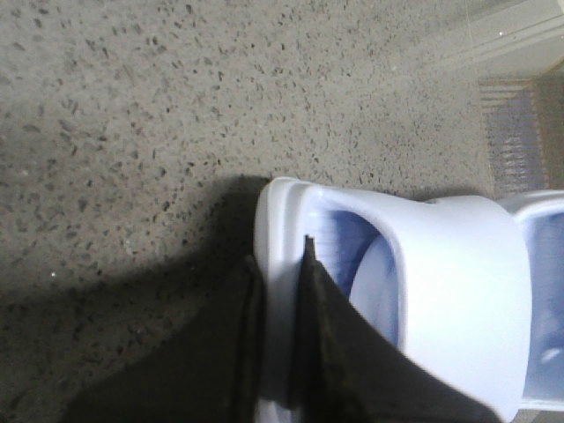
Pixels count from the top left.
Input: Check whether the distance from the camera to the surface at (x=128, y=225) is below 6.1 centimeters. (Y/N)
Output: N
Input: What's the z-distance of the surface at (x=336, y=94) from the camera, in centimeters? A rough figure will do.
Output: Roughly 21 centimeters
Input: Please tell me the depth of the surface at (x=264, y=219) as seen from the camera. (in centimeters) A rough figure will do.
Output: Roughly 13 centimeters
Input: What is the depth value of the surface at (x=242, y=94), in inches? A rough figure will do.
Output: Roughly 6 inches
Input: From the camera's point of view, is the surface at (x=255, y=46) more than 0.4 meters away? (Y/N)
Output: N
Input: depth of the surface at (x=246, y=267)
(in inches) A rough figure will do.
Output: Roughly 4 inches
